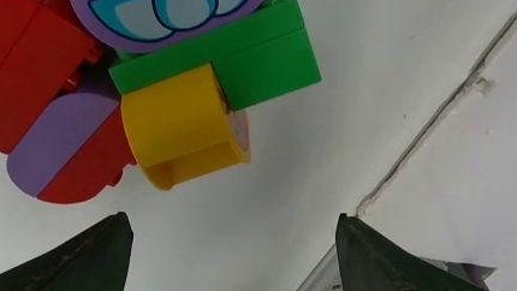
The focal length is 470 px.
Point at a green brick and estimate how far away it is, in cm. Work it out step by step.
Position in the image: (263, 72)
Edge pixels: (258, 45), (277, 96)
Apparent size = sqrt((277 - 258)^2 + (96 - 45)^2) = 54 px
Physical size: about 1.8 cm
Depth = focal length * physical size / apparent size = 470 * 1.8 / 54 = 15.7 cm
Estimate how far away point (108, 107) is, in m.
0.169
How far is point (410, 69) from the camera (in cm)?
21.1
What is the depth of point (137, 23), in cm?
14.2
